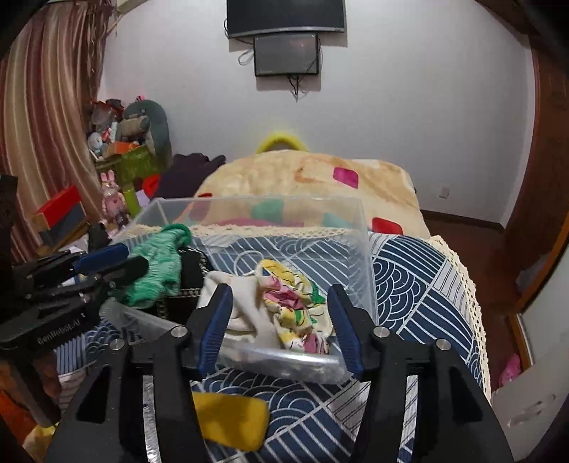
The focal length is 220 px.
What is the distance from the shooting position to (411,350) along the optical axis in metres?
0.07

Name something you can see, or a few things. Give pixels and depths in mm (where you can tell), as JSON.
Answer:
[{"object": "clear plastic bin", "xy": [366, 249]}, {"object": "cream cloth", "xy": [249, 306], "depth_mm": 134}, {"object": "yellow-pink floral cloth", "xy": [295, 306], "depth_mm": 128}]

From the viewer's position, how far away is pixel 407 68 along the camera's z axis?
0.90 meters

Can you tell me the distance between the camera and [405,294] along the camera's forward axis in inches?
6.94

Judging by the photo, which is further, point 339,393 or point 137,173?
point 137,173

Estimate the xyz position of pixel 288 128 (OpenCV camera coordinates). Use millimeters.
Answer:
(72, -718, 1336)

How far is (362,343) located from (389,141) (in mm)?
1528

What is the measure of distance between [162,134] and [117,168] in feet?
1.40

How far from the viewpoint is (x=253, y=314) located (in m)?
0.13

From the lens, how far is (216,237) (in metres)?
0.30

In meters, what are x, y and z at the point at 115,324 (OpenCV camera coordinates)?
(-0.186, 0.100, 0.186)

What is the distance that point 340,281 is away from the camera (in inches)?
8.68

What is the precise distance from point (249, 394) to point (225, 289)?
9.9cm

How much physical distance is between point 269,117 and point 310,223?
4.342 feet

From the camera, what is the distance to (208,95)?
49.68 inches

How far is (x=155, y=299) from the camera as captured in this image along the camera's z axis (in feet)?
0.43

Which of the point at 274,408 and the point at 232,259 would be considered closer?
the point at 274,408
